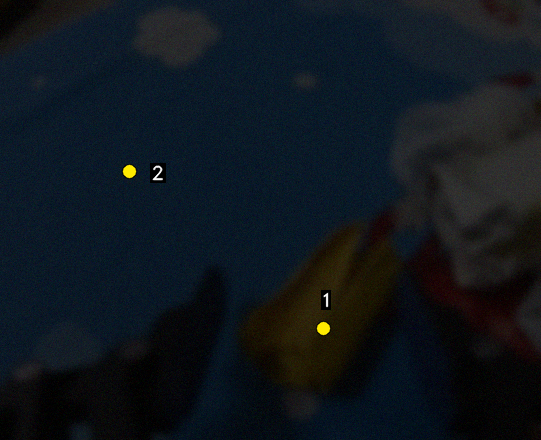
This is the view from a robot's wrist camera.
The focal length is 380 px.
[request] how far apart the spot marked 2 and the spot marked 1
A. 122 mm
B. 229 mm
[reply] A
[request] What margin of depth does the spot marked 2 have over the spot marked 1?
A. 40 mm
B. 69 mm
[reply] B
